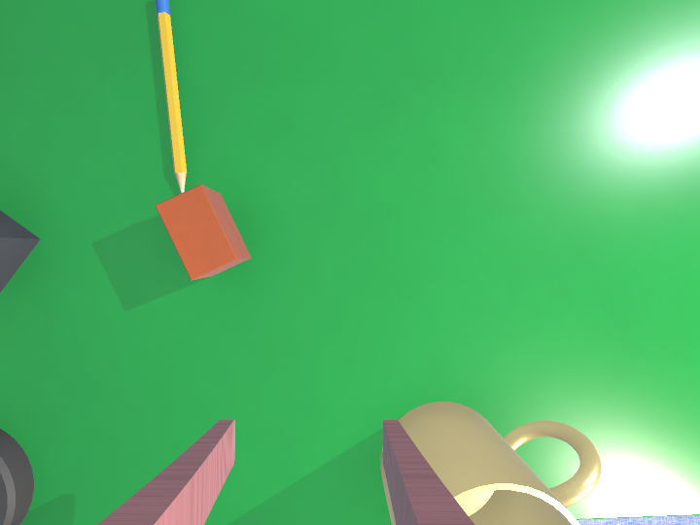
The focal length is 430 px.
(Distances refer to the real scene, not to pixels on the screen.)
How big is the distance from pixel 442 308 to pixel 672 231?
6.85 inches

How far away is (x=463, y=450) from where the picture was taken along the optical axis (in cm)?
23.1

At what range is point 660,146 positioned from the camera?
30.7 cm

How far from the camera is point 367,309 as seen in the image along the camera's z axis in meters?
0.30

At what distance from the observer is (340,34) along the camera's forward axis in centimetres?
29.6

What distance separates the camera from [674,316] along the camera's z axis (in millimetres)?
310

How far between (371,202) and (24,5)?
0.876 feet

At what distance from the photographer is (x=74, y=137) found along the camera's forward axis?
29.2cm

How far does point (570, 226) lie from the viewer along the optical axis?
1.003ft

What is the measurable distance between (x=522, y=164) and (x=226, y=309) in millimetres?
231

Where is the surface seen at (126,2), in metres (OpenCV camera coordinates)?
(-0.150, -0.175, 0.291)

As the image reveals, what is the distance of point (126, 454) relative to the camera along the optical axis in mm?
298

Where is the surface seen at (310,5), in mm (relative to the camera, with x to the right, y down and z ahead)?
(-27, -176, 295)

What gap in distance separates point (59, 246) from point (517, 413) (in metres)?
0.34
